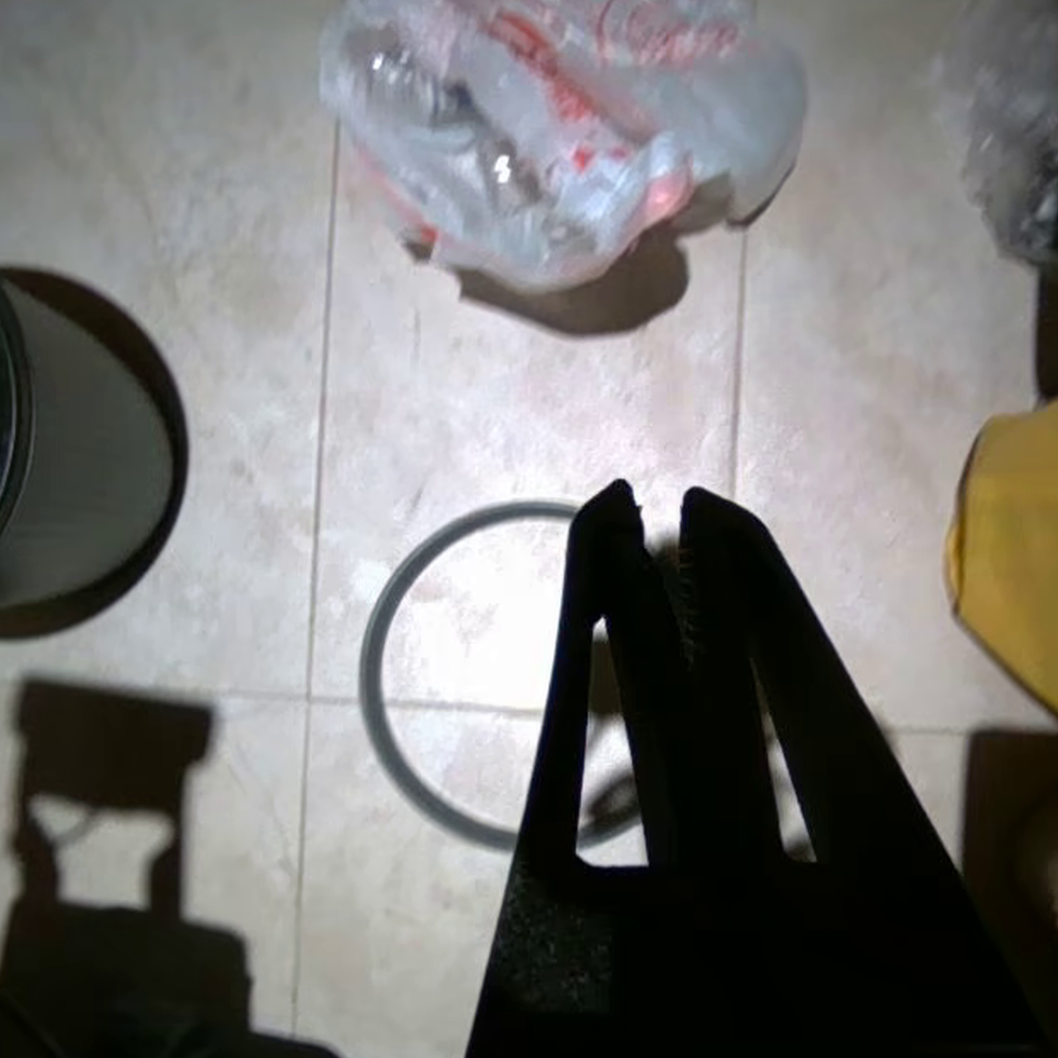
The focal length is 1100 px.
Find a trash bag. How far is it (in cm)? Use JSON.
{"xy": [573, 108], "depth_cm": 61.3}
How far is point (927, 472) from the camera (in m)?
0.797
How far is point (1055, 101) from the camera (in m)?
0.730
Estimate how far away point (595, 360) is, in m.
0.803
